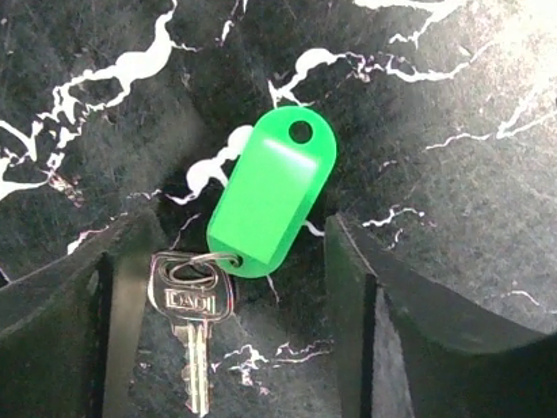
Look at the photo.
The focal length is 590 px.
Operator: If I drag the metal key at (190, 285) straight away from the green tag at (286, 163), which way does it move in the image, right or left?
Robot: Left
Operator: In 'from the camera, the green tag at (286, 163) is on the ___ of the metal key at (190, 285)', which option is correct, right or left?
Robot: Right
